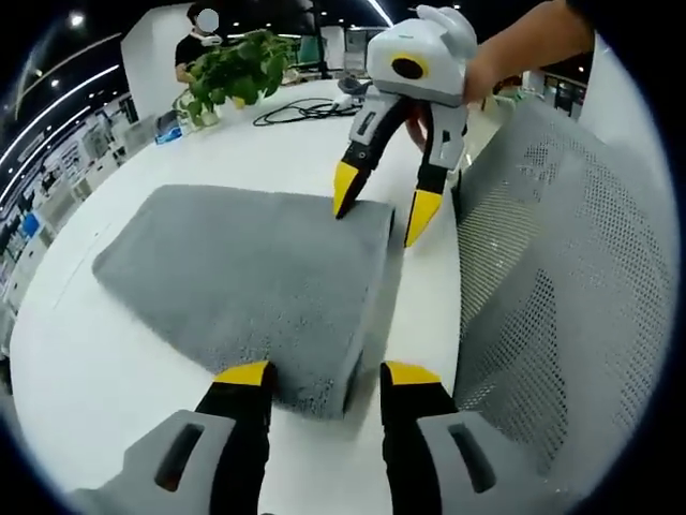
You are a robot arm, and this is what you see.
(1) Tell me the distance from the camera to the spot at pixel <211, 112>.
Solution: 550 mm
(2) The spot at pixel <180, 130> closer than the spot at pixel <161, 171>? Answer yes or no.
Solution: No
(3) The spot at pixel <382, 342> — depth?
Solution: 143 mm
(4) Depth of the spot at pixel <248, 202> from the viewer?
Solution: 226 mm
(5) how far away is the spot at pixel <390, 280> from the camera in this shot
Solution: 175 mm
(6) Distance of the spot at pixel <450, 386> from the lens?
Solution: 119 mm
(7) Could you tell me how far apart the spot at pixel <382, 342> and the spot at pixel <180, 130> really are?
Solution: 913 mm
